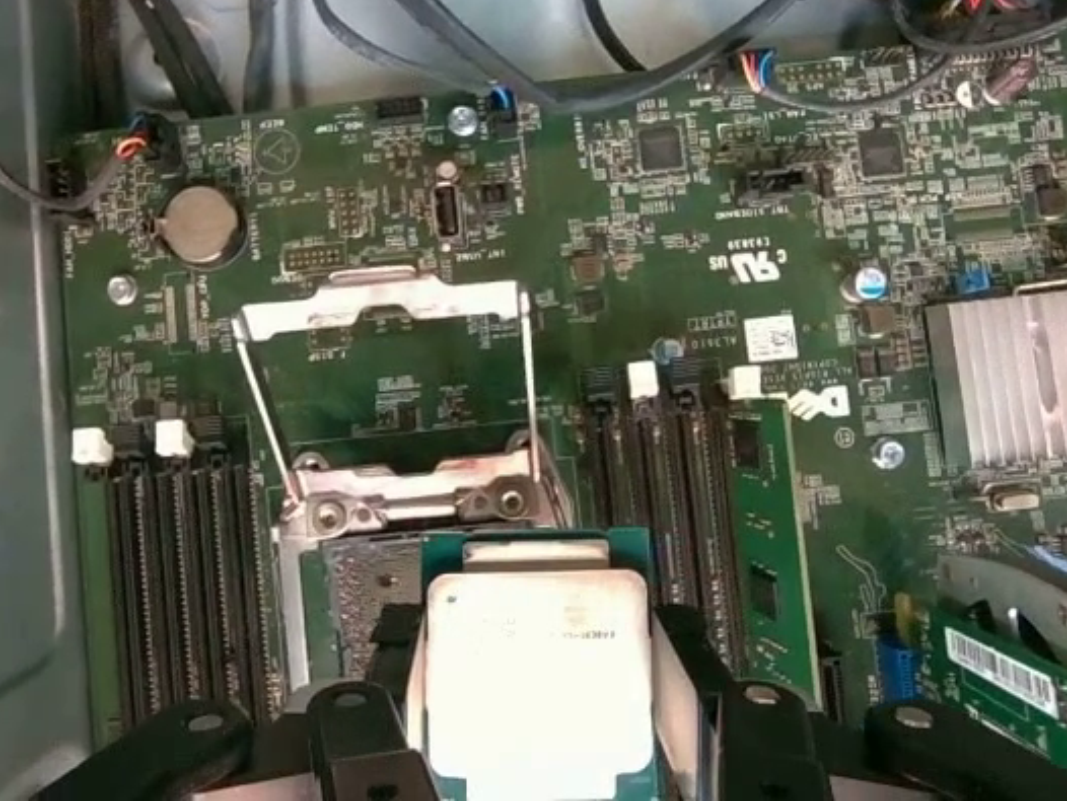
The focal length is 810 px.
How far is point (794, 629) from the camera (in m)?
0.176
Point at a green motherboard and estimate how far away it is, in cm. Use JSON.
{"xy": [735, 390], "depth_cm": 18.9}
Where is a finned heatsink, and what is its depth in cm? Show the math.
Pixel: (1033, 370)
Edge pixels: (1023, 295), (1046, 456)
Apparent span = √((1046 - 1023)² + (456 - 295)²) = 163 px
Physical span ≈ 4.0 cm
Depth = focal length · physical span / apparent span = 810 · 4.0 / 163 = 19.9 cm
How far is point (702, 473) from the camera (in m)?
0.202
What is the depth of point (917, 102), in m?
0.214
